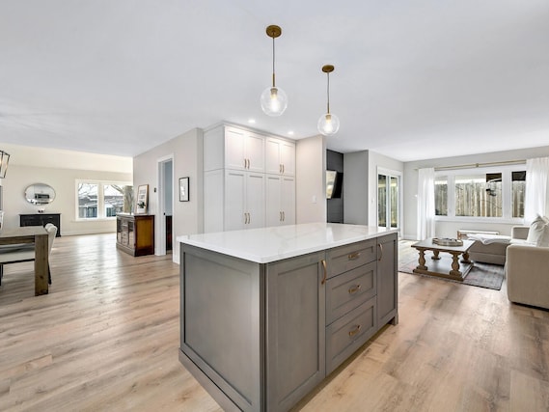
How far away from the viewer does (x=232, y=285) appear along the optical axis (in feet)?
4.62

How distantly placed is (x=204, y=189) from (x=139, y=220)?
2.13 metres

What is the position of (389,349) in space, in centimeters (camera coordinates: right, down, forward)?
(89, 110, 196)

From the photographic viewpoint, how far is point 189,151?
4.65 meters

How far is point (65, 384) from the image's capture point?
169 centimetres

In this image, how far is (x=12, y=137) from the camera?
4.93 m

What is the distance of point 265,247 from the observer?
142 centimetres

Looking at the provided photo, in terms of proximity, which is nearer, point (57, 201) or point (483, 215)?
point (483, 215)

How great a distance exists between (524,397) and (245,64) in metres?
3.08

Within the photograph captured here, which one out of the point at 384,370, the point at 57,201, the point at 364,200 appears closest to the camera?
the point at 384,370

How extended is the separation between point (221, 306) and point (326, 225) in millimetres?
1543

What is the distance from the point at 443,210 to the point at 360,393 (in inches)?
277

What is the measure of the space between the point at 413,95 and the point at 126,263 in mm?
5289

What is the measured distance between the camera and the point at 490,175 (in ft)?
20.9

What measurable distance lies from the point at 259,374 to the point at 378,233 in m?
1.36

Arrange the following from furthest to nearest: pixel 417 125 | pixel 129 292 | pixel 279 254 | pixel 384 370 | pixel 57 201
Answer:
pixel 57 201 → pixel 417 125 → pixel 129 292 → pixel 384 370 → pixel 279 254

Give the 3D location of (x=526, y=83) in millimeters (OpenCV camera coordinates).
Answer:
(2683, -1303, 2655)

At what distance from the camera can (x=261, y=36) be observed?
77.4 inches

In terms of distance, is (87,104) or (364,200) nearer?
(87,104)

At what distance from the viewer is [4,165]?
4625 mm

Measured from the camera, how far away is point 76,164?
9.11 m

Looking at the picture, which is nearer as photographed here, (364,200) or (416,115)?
(416,115)

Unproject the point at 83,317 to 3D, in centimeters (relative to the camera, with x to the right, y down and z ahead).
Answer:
(-186, 110, 264)
